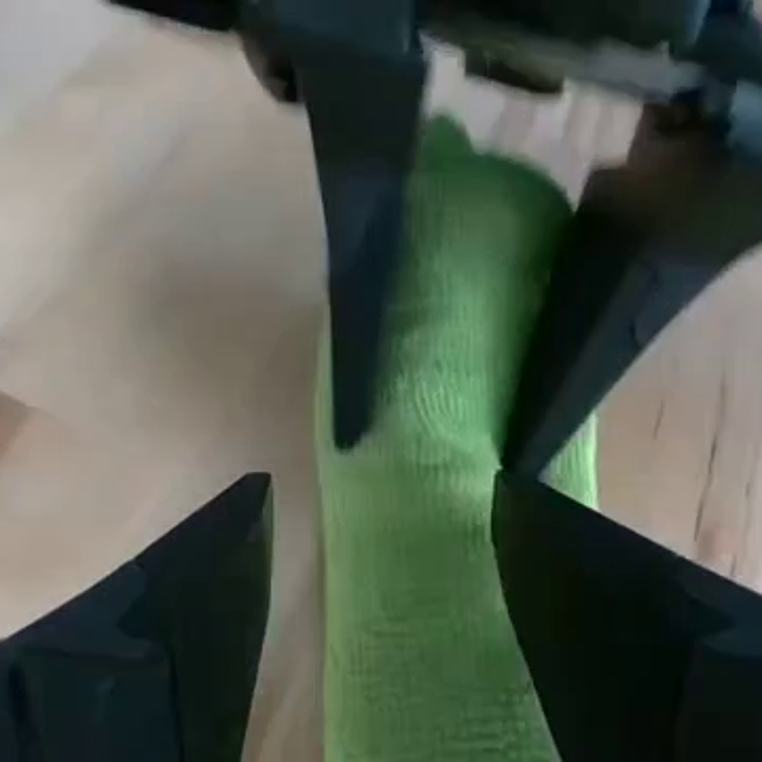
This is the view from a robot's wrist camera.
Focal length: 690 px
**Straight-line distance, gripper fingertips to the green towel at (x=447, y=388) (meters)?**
Approximately 0.032 meters

